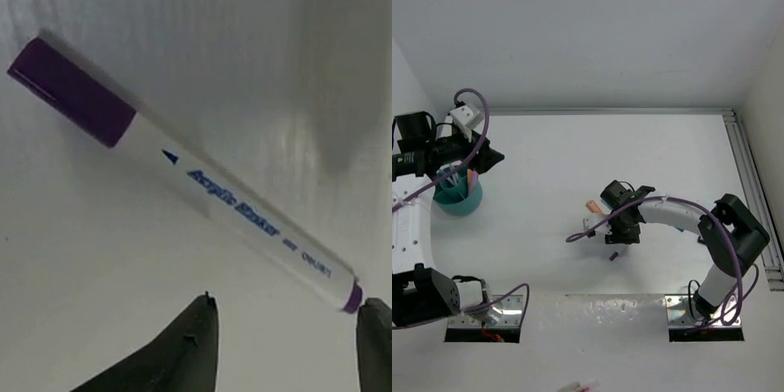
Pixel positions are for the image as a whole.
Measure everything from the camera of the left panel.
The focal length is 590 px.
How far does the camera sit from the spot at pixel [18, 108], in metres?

Looks like 0.165 metres.

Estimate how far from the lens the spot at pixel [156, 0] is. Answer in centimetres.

It's roughly 14.6 centimetres from the lens.

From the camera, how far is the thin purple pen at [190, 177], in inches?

About 6.6 inches from the camera.

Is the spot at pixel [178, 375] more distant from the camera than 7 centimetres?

Yes

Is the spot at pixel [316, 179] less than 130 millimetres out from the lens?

No

